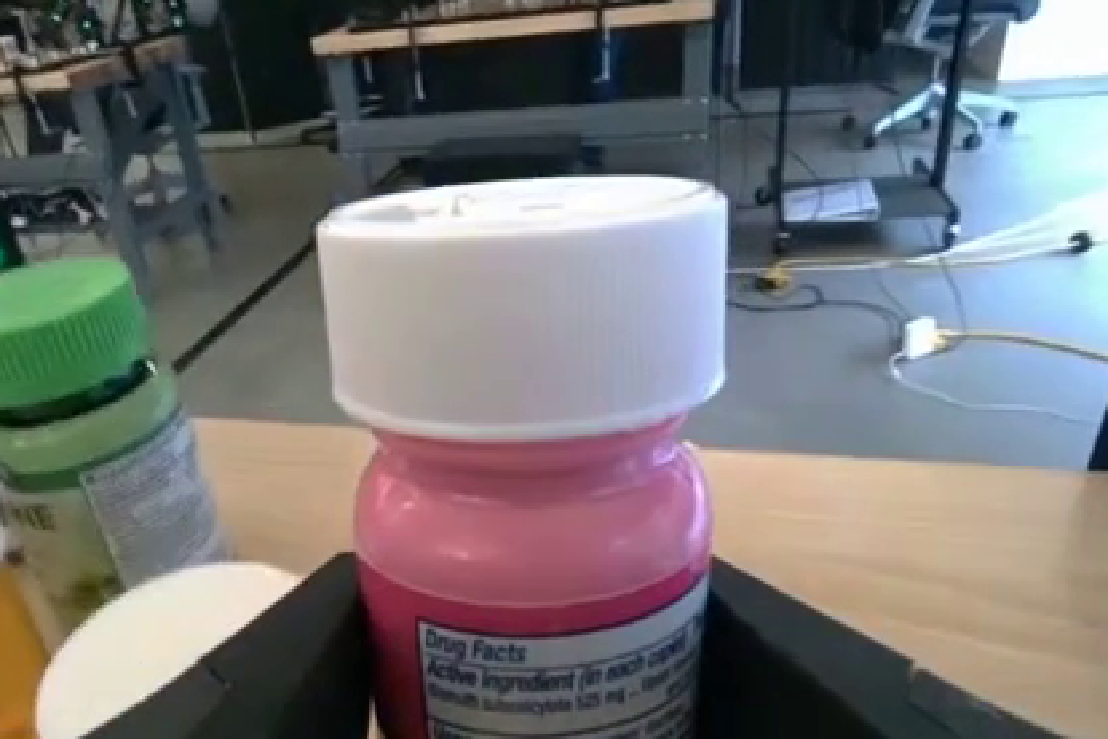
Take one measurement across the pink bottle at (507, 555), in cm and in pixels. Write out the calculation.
True size ≈ 3.3 cm
Opposite edges: (359, 555), (707, 555)
Size in the image = 707 - 359 = 348 px
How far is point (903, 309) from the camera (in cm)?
234.5
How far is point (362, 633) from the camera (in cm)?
9.1
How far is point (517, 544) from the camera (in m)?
0.077
